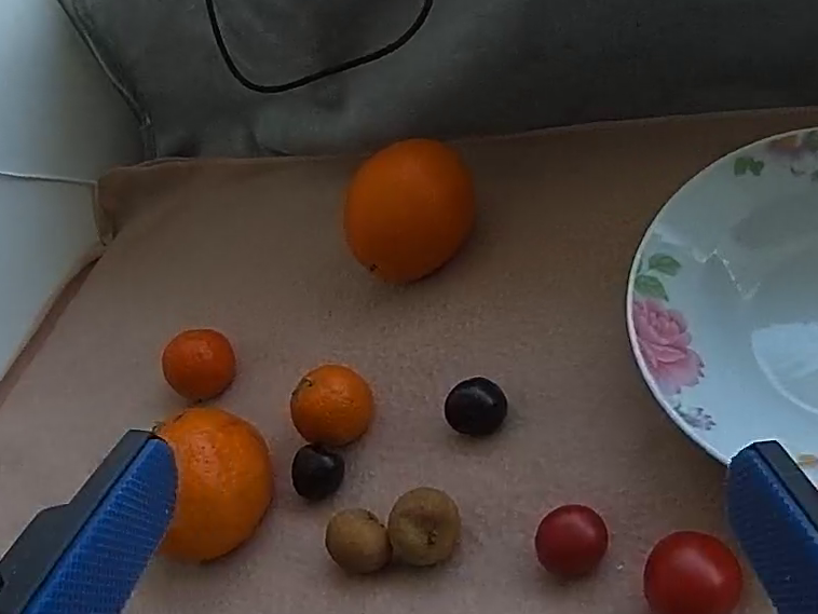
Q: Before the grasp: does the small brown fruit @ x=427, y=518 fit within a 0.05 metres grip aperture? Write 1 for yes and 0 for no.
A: 1
